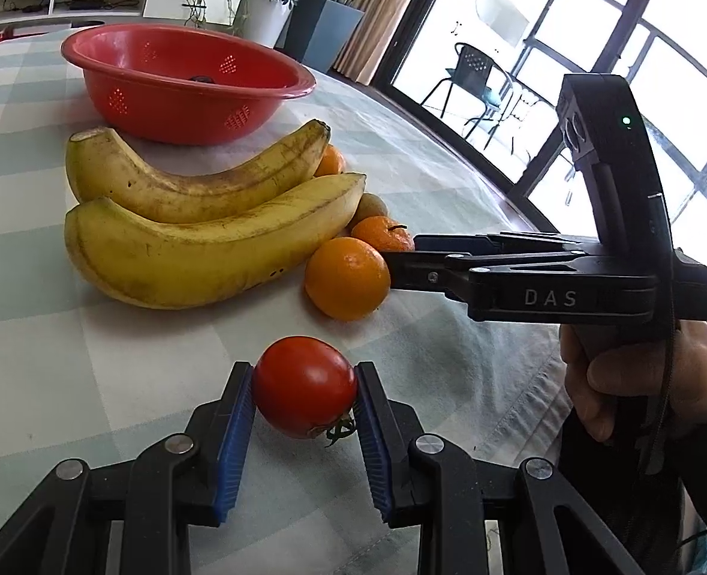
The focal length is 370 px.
* **measured depth of point [418, 238]:** 23.9 centimeters
* **point [495, 484] z distance from camera:** 7.2 centimeters
* **far object point [508, 56] vs point [57, 322]:** point [508, 56]
* **point [158, 107] camera range:** 17.2 centimeters
* **sensor-to-point [471, 87] distance:** 234.3 centimeters
* **point [158, 107] / point [57, 322] distance:** 13.5 centimeters
* **depth to point [536, 68]:** 288.1 centimeters
